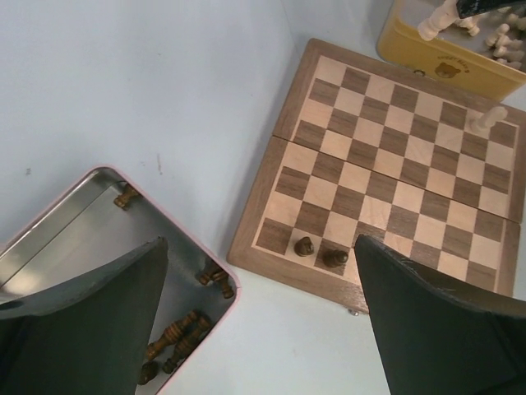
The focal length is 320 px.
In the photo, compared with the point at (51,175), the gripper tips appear lower.
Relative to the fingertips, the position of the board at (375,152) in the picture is higher.
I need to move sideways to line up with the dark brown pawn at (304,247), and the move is 36 mm to the right.
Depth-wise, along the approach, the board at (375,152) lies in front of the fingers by 181 mm.
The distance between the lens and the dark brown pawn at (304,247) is 283 mm.
